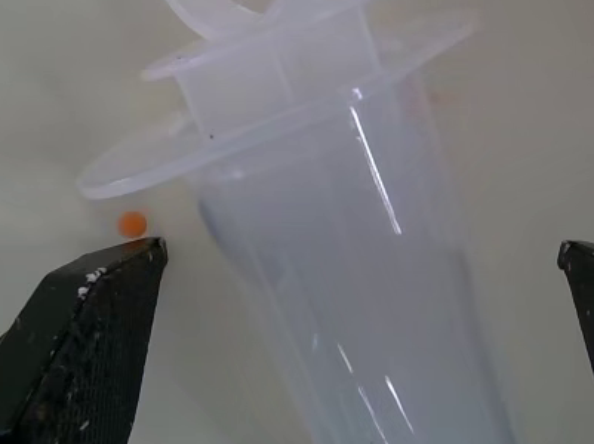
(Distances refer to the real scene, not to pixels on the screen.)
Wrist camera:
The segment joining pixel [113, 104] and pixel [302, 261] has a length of 4 cm.
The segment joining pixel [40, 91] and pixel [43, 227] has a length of 2 cm.
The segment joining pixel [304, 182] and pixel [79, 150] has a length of 4 cm.
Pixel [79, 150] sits 10 cm from the camera.
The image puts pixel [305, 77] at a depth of 8 cm.
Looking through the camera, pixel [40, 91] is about 9 cm away.
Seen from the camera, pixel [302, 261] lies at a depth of 9 cm.
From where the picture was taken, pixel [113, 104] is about 10 cm away.
